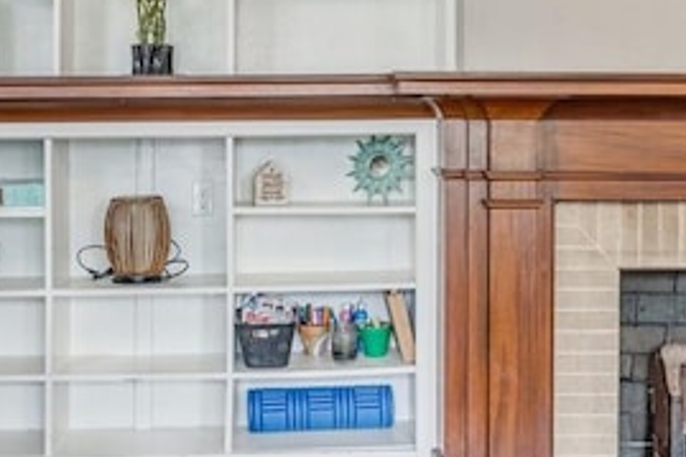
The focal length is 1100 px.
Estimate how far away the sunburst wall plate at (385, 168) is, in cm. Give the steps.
Opposite edges: (380, 134), (380, 203)
True size ~ 21.5 cm
Size in the image = 203 - 134 = 69 px
Distance = focal length * true size / size in the image = 1100 * 21.5 / 69 = 342.8 cm
